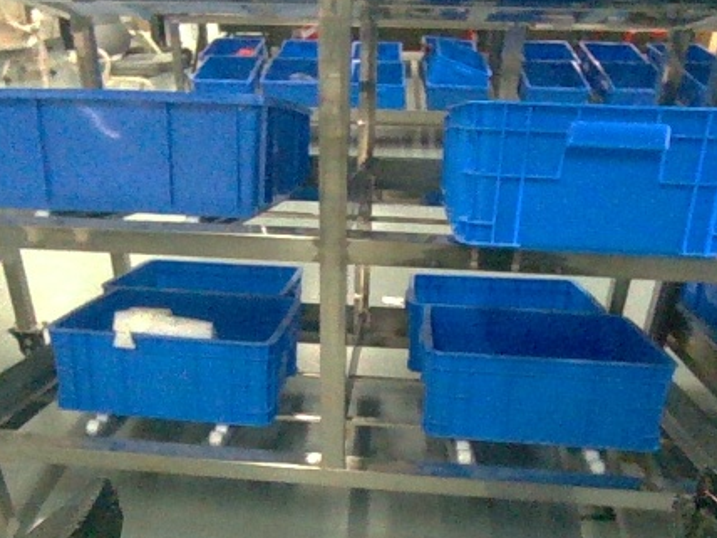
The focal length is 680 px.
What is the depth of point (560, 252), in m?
0.84
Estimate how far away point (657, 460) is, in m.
1.35
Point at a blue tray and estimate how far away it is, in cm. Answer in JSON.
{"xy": [511, 376], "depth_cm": 118.3}
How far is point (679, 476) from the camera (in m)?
1.31
